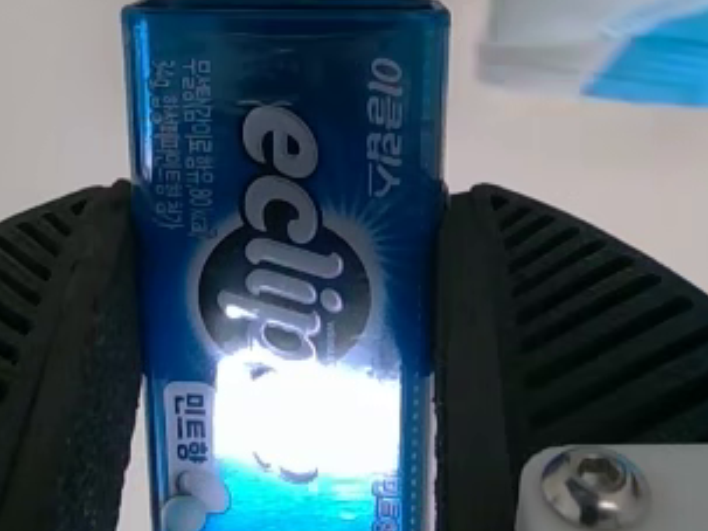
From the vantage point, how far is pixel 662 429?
0.255 ft

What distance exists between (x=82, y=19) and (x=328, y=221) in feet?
0.333

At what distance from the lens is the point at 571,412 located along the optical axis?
80mm

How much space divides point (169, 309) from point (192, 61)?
0.101 ft

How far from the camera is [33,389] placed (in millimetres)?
83

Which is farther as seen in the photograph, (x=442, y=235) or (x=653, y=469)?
(x=442, y=235)

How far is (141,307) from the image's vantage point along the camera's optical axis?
0.114m

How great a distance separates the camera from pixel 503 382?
3.31 inches

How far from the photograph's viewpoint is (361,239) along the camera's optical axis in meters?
0.110

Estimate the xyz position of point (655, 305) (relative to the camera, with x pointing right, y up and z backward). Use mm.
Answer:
(30, -4, -91)

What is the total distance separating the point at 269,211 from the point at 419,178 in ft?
0.059

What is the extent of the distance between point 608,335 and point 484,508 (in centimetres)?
2.5

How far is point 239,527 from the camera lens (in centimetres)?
12.3

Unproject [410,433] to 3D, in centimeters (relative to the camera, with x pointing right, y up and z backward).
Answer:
(0.7, -2.1, -11.8)

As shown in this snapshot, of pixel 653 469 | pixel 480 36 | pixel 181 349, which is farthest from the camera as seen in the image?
pixel 480 36

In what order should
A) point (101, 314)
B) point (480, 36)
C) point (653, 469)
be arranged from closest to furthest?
point (653, 469) < point (101, 314) < point (480, 36)

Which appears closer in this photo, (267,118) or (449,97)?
(267,118)

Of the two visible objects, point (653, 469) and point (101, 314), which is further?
point (101, 314)

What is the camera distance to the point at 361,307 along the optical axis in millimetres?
113

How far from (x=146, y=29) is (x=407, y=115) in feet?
0.103

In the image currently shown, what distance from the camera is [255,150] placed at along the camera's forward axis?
0.106 metres

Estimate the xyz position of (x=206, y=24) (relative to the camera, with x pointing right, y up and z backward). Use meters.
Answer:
(-0.017, 0.027, -0.101)

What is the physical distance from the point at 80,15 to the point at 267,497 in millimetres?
111
